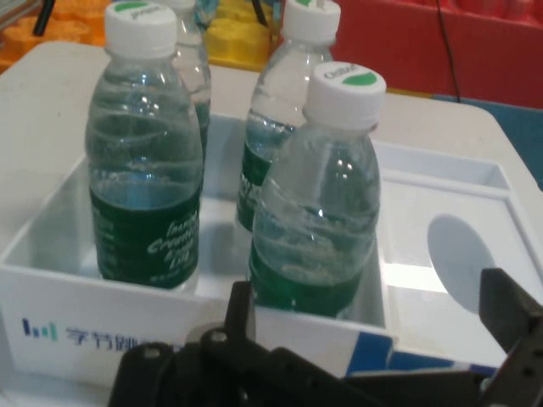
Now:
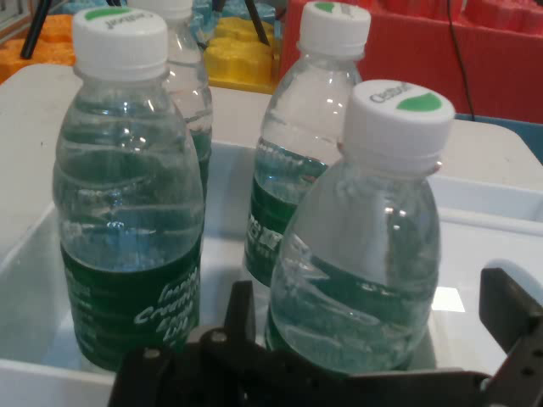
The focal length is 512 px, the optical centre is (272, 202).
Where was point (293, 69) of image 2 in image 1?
[277, 51]
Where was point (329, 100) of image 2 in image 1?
[306, 78]
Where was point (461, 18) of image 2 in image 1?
[450, 4]
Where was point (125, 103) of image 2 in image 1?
[144, 76]
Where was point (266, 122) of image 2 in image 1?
[255, 96]
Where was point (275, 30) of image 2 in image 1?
[274, 11]
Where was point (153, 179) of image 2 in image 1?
[163, 137]
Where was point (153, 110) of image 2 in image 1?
[164, 83]
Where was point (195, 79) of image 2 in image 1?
[197, 58]
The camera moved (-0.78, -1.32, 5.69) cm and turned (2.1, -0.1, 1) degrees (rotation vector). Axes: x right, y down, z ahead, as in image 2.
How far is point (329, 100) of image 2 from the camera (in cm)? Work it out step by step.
In image 1: (306, 78)
Lens distortion: small
Without the rotation = (306, 78) rotated by (-2.1, 0.1, -1) degrees = (305, 97)
Disparity in x = 305 - 329 = -24 px
Pixels from centre = 305 - 272 = 33 px
Depth = (focal length * move right - pixels from centre * move ahead) / disparity = (512 * (-0.78) - 33 * 5.69) / (-24) = (-399.36 - 187.77) / (-24) = -587.13 / (-24) = 24.5 cm
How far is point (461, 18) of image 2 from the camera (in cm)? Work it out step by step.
In image 1: (450, 4)
Lens distortion: small
Without the rotation = (450, 4) rotated by (-2.1, 0.1, -1) degrees = (445, 22)
Disparity in x = 445 - 461 = -16 px
Pixels from centre = 445 - 272 = 173 px
Depth = (focal length * move right - pixels from centre * move ahead) / disparity = (512 * (-0.78) - 173 * 5.69) / (-16) = (-399.36 - 984.37) / (-16) = -1383.73 / (-16) = 86.5 cm
